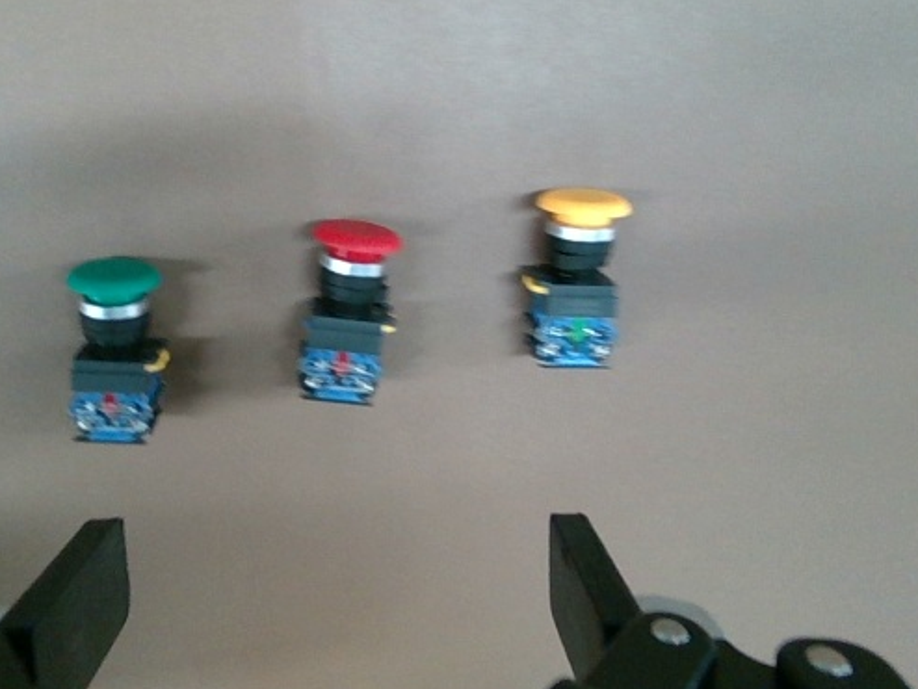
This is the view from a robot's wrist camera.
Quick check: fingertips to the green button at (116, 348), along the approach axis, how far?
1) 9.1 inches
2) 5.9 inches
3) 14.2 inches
2
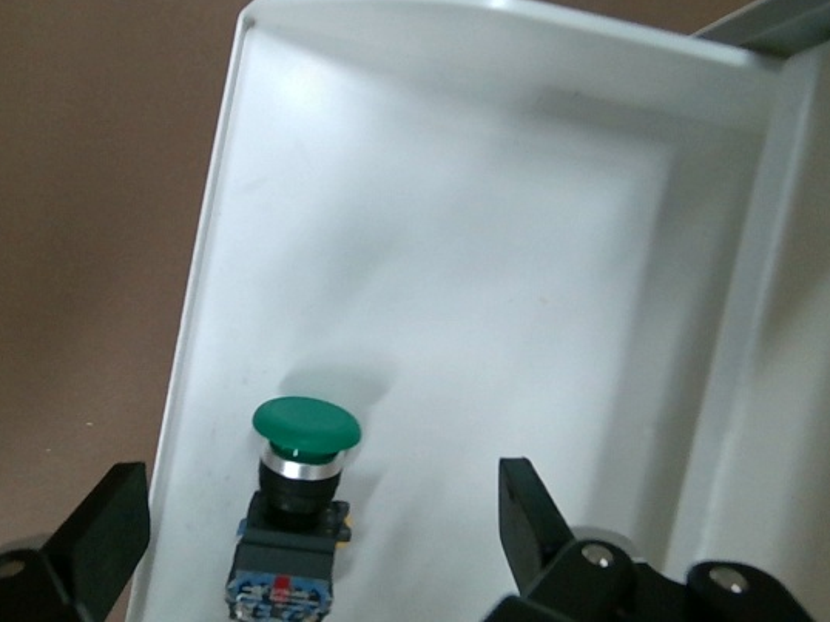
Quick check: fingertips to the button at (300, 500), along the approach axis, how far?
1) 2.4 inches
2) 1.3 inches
2
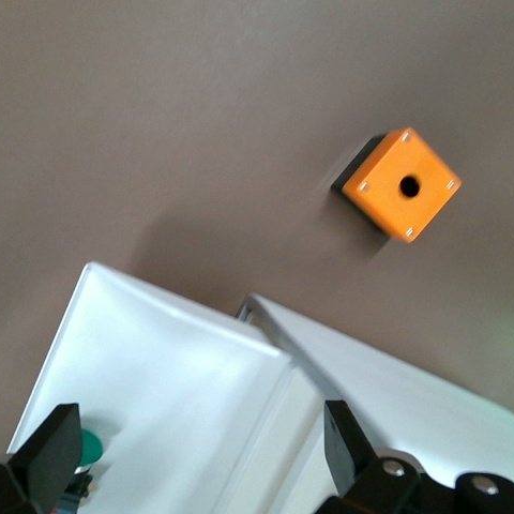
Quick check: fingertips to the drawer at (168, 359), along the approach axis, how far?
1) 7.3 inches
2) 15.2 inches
1
